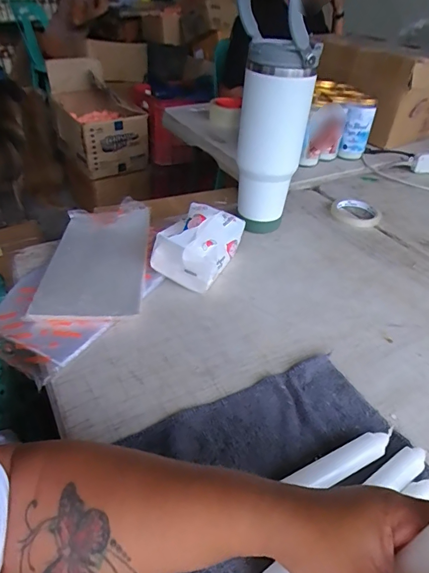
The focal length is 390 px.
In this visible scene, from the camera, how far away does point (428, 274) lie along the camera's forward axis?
619mm

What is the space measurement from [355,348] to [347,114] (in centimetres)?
65.2

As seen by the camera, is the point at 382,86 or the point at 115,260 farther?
the point at 382,86

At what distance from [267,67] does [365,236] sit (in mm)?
332

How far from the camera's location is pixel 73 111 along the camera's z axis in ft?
6.424

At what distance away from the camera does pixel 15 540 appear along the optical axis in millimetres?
259

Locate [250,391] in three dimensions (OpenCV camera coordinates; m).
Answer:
(0.039, 0.112, 0.421)

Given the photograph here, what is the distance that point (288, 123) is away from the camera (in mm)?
570

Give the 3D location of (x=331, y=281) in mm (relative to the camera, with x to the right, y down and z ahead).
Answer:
(175, -7, 586)

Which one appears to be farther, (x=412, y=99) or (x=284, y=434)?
(x=412, y=99)

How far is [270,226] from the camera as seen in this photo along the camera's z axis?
68.7 centimetres

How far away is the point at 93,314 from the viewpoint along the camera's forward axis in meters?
0.475

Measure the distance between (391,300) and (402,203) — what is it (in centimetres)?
33.0

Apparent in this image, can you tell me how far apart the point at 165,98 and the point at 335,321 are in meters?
1.753

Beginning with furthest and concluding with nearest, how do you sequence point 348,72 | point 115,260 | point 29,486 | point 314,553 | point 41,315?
point 348,72, point 115,260, point 41,315, point 29,486, point 314,553

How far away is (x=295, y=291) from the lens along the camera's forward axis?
22.11 inches

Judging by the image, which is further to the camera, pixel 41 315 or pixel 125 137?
pixel 125 137

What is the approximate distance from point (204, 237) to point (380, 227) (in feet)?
1.254

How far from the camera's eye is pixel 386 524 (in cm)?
21.9

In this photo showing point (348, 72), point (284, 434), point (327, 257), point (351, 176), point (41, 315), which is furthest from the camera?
point (348, 72)

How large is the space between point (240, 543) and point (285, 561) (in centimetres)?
3.0

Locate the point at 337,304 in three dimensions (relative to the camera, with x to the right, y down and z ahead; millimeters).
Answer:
(171, 24, 546)

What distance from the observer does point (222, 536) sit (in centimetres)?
24.5
